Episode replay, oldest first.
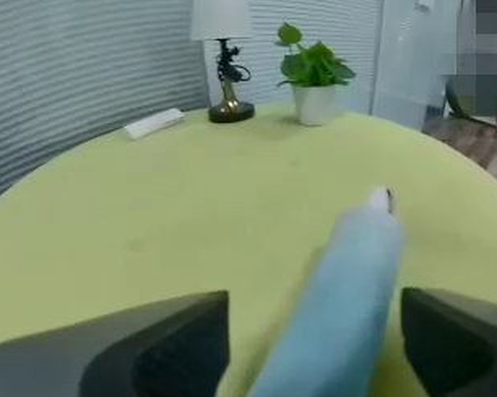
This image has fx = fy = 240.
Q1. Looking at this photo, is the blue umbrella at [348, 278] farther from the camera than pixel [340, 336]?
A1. yes

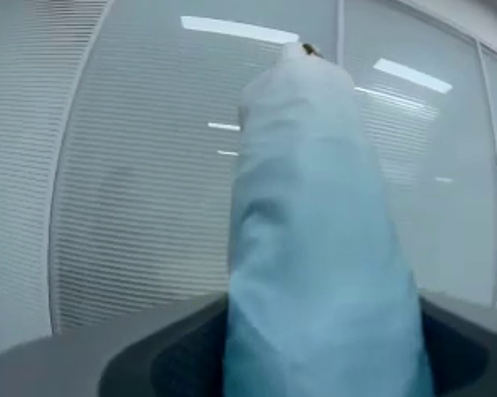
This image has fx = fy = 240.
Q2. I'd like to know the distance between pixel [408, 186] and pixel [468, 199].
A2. 0.430 metres

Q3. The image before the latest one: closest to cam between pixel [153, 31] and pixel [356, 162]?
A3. pixel [356, 162]

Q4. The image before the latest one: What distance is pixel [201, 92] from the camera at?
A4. 0.829 metres

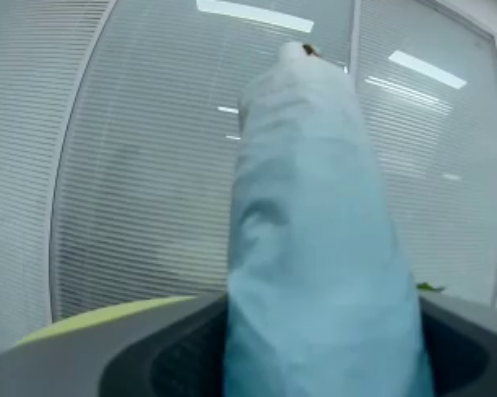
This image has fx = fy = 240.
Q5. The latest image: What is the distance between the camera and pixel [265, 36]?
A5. 0.910 metres

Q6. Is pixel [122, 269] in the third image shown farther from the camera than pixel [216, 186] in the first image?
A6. yes

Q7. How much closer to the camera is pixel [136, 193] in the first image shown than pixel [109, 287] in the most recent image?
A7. 0.507 metres

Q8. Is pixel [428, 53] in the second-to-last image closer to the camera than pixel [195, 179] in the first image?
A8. no

